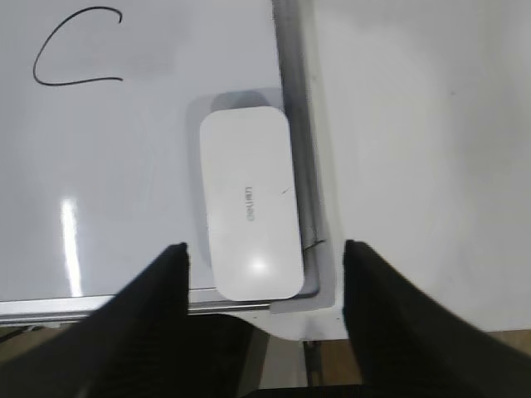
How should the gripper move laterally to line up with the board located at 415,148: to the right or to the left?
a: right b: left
a
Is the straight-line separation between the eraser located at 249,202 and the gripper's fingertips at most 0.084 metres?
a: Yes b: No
b
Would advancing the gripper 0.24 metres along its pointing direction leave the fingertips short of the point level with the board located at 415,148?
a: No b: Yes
a
